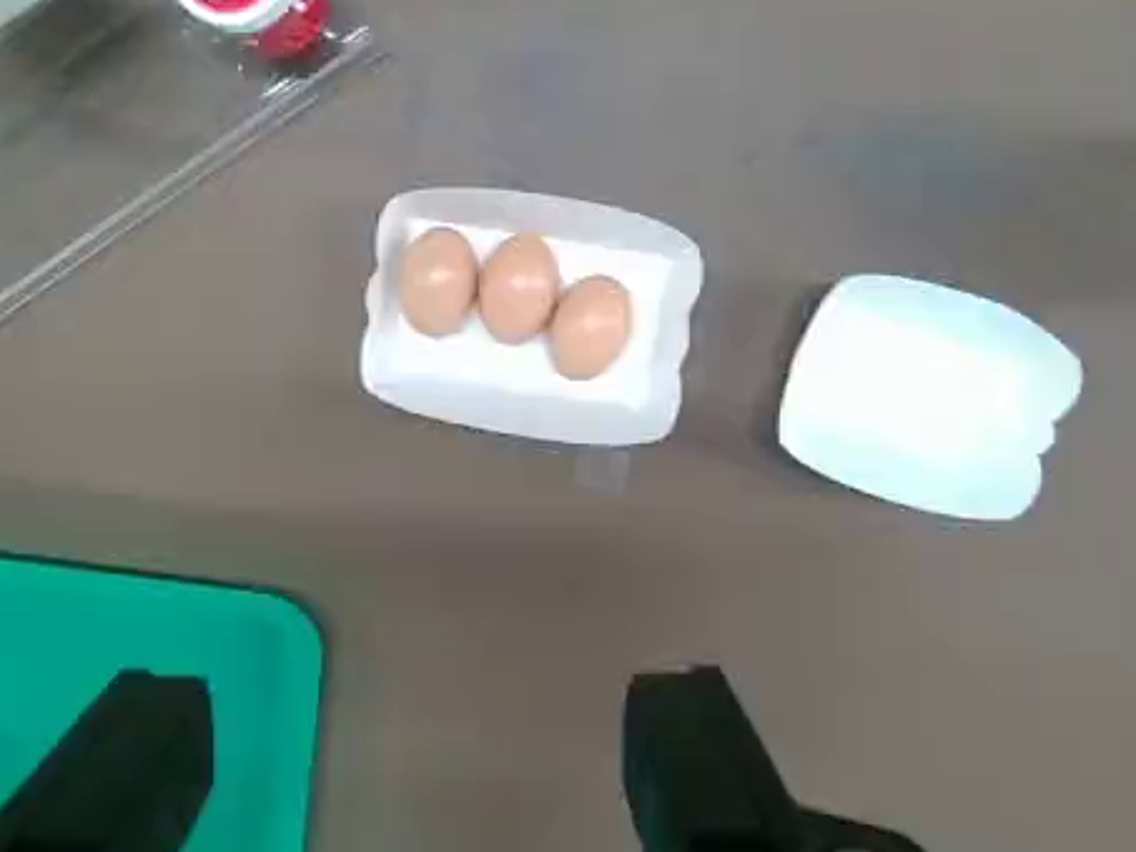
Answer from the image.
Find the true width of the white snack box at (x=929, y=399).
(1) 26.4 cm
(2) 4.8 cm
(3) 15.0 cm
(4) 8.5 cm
(3)
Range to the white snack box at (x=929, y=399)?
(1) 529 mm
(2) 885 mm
(1)
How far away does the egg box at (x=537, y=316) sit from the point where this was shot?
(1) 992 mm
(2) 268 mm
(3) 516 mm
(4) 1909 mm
(3)
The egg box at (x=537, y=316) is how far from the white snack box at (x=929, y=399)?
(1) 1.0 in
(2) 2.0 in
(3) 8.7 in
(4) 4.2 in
(3)
